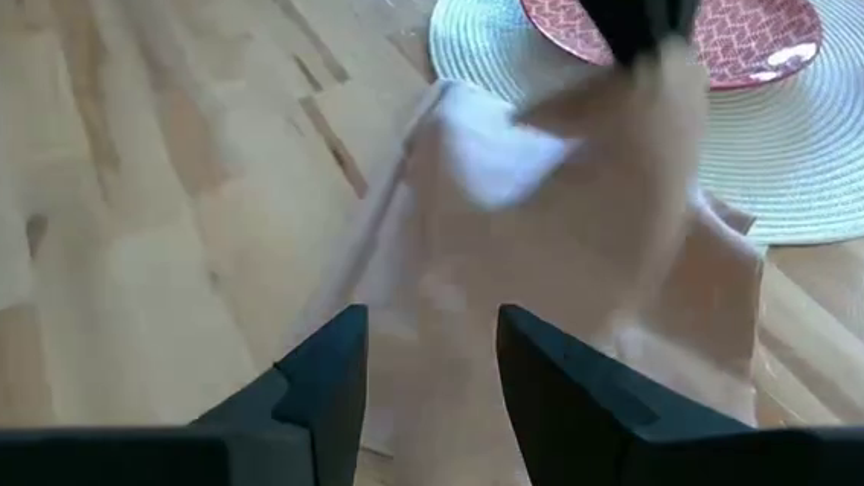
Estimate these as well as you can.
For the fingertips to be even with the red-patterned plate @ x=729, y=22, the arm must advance 30 centimetres.
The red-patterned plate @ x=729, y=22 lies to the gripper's right.
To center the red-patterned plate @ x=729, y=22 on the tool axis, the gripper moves 24 centimetres to the right and 8 centimetres up.
